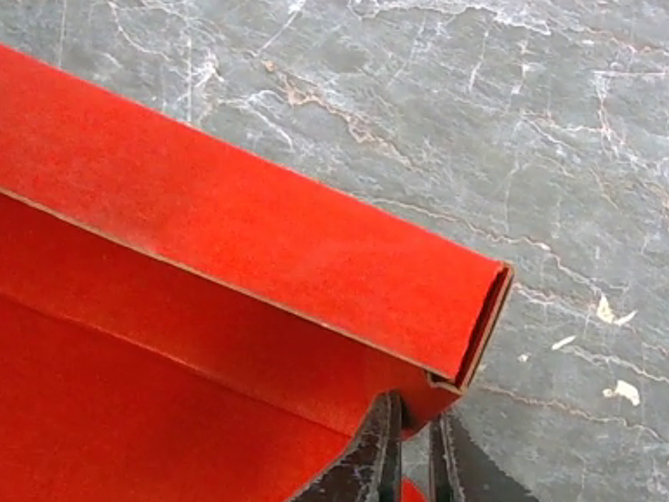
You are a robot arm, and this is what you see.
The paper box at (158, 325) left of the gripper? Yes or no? yes
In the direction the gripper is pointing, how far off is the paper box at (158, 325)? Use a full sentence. Only counting the approach direction, the paper box at (158, 325) is forward of the fingertip plane by 31 millimetres.
